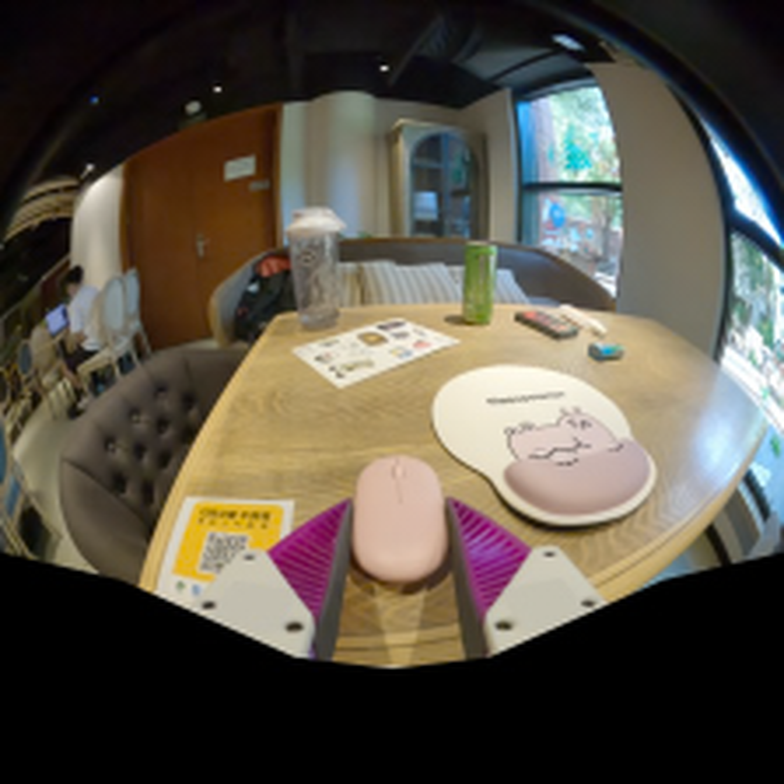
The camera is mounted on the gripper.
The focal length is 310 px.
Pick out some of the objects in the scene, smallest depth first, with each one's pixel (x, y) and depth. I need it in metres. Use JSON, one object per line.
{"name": "yellow QR code card", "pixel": [208, 533], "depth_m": 0.175}
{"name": "mouse pad", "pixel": [551, 446], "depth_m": 0.248}
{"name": "white sticker sheet", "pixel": [348, 358], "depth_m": 0.419}
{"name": "clear plastic tumbler", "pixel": [313, 232], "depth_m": 0.425}
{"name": "green can", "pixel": [481, 260], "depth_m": 0.474}
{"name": "black rectangular device", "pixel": [554, 327], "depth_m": 0.498}
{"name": "white stick", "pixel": [572, 313], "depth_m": 0.596}
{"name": "striped cushion", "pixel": [383, 281], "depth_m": 1.286}
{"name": "striped cushion", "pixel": [505, 292], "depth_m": 1.302}
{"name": "striped cushion", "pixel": [351, 295], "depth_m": 1.321}

